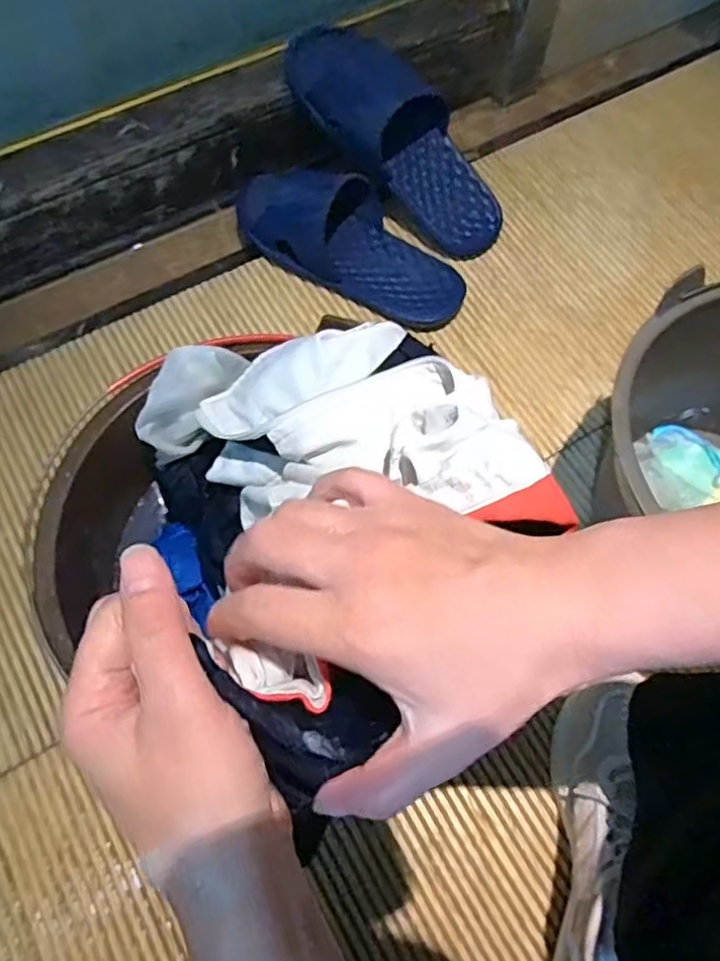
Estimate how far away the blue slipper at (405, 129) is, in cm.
68.7
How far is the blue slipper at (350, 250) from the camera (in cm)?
69.0
